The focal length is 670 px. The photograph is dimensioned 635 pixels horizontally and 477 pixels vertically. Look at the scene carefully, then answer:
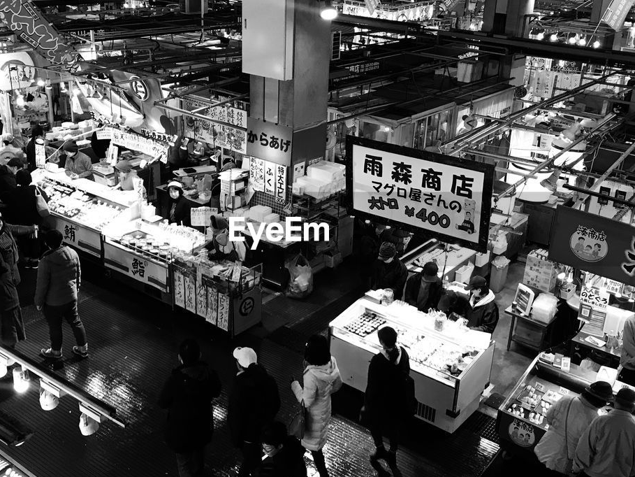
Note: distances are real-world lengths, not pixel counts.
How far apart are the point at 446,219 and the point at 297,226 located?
454 centimetres

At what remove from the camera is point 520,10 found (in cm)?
1687

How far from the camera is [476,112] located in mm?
16201

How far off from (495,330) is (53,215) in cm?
807

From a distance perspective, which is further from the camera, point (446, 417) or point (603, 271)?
point (446, 417)

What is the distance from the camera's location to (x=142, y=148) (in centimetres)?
1503

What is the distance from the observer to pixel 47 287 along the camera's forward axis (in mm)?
8829

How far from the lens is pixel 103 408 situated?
532 cm

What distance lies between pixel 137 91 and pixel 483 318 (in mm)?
6752

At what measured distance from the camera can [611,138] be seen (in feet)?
33.3

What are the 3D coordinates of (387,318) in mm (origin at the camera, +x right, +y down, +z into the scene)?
(959, 1094, 9202)

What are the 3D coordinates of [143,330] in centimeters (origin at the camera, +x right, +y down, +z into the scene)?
(-264, 139, 1031)

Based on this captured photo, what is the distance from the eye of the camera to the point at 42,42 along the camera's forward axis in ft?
35.9

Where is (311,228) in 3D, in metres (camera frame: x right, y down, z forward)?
(-0.11, -0.18, 11.60)

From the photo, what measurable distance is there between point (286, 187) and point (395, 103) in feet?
13.9

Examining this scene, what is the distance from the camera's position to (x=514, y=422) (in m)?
7.50

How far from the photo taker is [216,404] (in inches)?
343

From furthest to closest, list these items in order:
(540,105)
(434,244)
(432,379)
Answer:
1. (434,244)
2. (540,105)
3. (432,379)

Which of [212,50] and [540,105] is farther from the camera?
[212,50]

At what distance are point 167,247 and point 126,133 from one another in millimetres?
5082

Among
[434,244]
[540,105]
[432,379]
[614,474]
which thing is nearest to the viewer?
[614,474]

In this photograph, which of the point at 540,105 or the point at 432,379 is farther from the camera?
the point at 540,105

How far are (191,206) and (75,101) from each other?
167 inches
